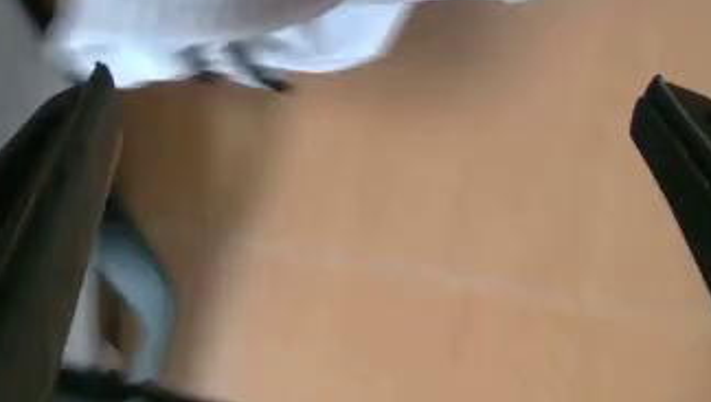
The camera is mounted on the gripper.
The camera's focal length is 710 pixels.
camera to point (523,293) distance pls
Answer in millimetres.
~807 mm
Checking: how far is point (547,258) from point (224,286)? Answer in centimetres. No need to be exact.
~35 cm
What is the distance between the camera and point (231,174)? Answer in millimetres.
~696 mm
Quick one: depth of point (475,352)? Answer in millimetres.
~816 mm
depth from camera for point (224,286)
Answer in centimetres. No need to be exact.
~73 cm
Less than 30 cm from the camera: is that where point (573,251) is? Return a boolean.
false
